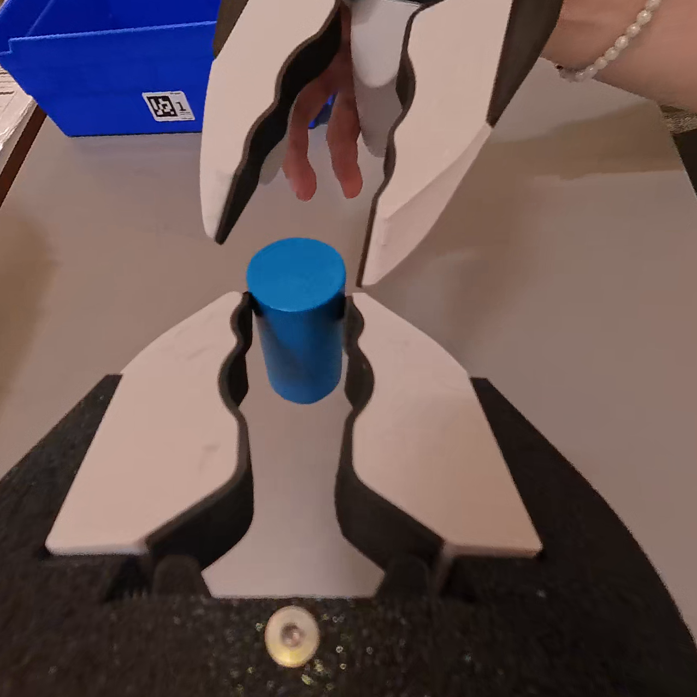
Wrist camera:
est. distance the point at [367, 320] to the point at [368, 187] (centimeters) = 28.1
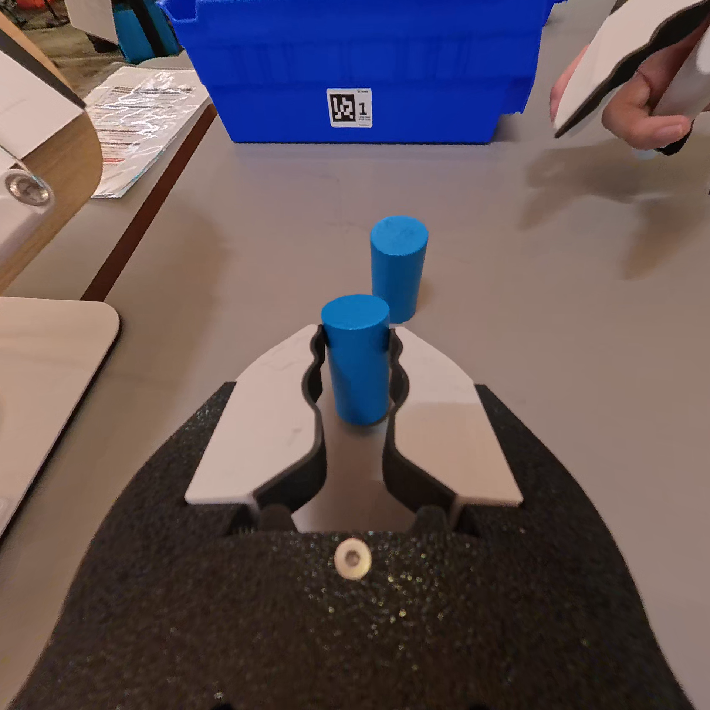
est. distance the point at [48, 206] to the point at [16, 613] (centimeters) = 18.2
